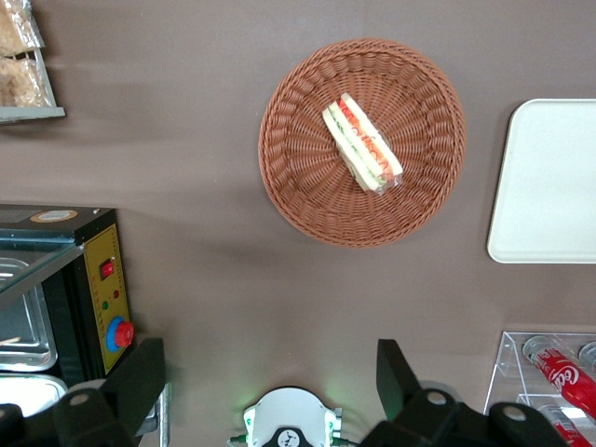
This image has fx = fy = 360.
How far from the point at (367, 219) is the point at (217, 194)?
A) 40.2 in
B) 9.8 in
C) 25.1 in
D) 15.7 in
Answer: B
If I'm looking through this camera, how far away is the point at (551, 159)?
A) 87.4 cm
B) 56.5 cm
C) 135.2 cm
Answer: B
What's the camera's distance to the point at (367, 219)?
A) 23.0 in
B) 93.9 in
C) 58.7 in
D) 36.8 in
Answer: A
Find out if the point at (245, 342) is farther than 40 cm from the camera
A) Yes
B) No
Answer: A
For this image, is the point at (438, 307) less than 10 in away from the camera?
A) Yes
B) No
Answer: B
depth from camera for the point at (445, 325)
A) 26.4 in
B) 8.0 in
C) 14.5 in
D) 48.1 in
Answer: A
